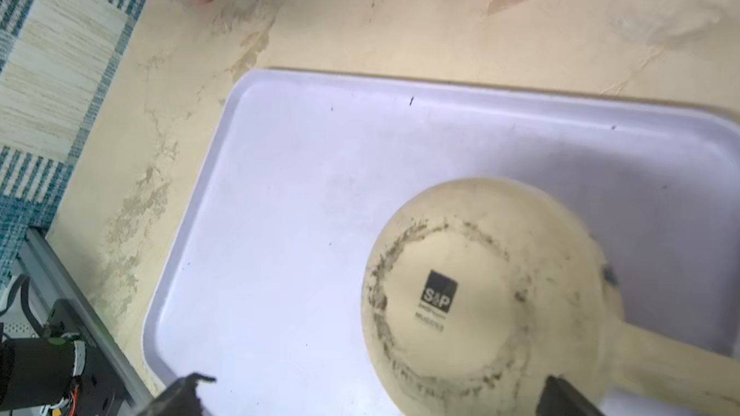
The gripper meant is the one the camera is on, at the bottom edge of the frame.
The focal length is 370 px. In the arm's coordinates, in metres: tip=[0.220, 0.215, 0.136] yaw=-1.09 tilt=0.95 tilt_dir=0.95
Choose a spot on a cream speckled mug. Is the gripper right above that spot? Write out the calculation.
Cream speckled mug: pixel (466, 313)
Going straight down, the gripper lands at: (419, 389)
Gap right in the picture ≈ 0.018 m
Gap up in the picture ≈ 0.021 m
Picture right, in the arm's axes = (cos(yaw), sin(yaw)) = (cos(-1.09), sin(-1.09)) = (0.462, -0.887)
Picture up, in the arm's axes = (-sin(yaw), cos(yaw)) = (0.887, 0.462)
Move = gap right × picture right + gap up × picture up = 0.018 × (0.462, -0.887) + 0.021 × (0.887, 0.462) = (0.027, -0.006) m
Target = tip + move = (0.220, 0.215) + (0.027, -0.006) = (0.247, 0.209) m
Distance to move = √(0.027² + (-0.006)²) = 0.028 m
Lined up (within 0.02 m)? 0.028 ≥ 0.02, so no
